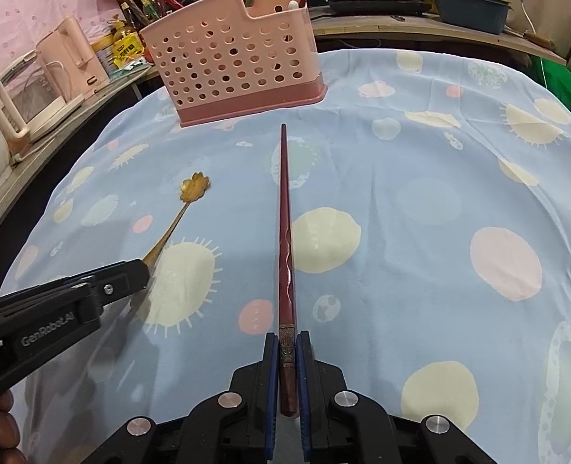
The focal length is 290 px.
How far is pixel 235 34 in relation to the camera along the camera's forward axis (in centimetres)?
24.9

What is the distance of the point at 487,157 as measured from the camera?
6.65 inches

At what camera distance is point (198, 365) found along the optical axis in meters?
0.132

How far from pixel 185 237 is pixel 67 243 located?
0.160m

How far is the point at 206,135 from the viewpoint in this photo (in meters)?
0.295

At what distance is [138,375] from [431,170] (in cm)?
22.4

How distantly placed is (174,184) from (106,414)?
7.66 inches

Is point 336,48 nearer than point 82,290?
No

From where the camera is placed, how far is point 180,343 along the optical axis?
0.142 meters

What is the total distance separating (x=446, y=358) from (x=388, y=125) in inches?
7.30

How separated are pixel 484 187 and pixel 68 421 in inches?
12.07

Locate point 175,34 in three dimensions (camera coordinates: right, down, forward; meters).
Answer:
(-0.120, -0.224, 0.257)

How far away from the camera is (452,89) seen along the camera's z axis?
9.88 inches

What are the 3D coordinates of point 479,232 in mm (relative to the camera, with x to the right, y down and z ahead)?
(110, -3, 141)

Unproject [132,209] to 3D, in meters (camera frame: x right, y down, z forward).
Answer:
(-0.140, -0.024, 0.245)

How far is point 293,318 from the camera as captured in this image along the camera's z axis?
0.131 m

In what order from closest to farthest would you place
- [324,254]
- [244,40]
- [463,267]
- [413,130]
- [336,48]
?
[463,267]
[324,254]
[413,130]
[244,40]
[336,48]

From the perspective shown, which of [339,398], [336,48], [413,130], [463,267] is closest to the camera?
[339,398]

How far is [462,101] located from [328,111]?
0.139 meters

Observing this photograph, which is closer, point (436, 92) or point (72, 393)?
point (72, 393)

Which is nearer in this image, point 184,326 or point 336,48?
point 184,326

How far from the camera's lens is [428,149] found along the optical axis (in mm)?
195

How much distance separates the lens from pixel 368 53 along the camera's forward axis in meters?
0.327
